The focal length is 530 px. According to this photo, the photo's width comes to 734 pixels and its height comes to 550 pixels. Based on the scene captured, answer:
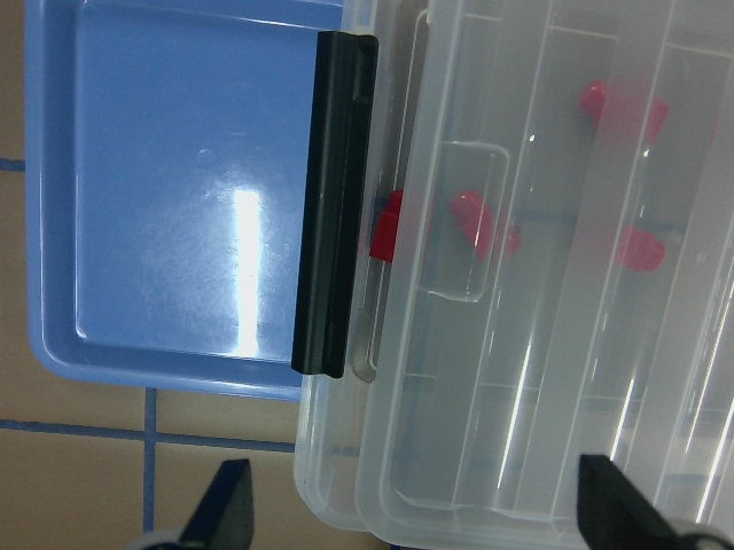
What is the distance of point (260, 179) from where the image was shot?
0.44 m

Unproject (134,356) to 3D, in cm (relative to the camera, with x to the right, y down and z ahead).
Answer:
(-20.4, 6.9, 46.0)

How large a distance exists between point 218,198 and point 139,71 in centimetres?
11.5

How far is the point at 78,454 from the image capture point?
1.611 ft

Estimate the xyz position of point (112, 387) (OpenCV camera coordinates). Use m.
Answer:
(-0.230, 0.099, 0.476)

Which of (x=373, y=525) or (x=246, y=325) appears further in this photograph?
(x=246, y=325)

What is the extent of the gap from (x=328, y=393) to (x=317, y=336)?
37mm

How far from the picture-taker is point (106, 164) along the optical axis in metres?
0.43

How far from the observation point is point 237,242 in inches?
17.71

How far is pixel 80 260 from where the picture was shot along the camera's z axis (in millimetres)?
450

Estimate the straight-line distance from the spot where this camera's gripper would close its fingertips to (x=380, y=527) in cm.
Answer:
16.9

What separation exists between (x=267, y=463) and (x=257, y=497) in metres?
0.04

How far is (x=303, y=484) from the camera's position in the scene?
309 millimetres

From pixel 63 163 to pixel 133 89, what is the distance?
0.08 m

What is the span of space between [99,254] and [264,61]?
0.21 metres

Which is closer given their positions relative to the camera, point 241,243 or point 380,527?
point 380,527

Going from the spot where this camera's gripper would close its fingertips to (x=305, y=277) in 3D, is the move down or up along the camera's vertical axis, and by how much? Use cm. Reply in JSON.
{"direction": "up", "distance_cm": 5.7}

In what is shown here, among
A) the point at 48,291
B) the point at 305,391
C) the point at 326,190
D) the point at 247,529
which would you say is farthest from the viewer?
the point at 48,291

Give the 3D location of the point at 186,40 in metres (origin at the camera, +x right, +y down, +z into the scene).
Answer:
(-0.144, -0.186, 0.416)

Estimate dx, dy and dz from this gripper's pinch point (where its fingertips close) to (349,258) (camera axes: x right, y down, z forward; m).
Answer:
(-0.023, -0.067, 0.113)

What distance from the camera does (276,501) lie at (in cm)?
50.4

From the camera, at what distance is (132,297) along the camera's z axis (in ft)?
1.50

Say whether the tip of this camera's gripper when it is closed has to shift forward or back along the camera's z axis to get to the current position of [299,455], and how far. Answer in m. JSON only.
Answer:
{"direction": "forward", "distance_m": 0.151}

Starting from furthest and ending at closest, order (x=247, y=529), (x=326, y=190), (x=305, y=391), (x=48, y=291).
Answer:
(x=48, y=291)
(x=305, y=391)
(x=326, y=190)
(x=247, y=529)

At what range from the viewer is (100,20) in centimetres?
41.2

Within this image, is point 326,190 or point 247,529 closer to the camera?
point 247,529
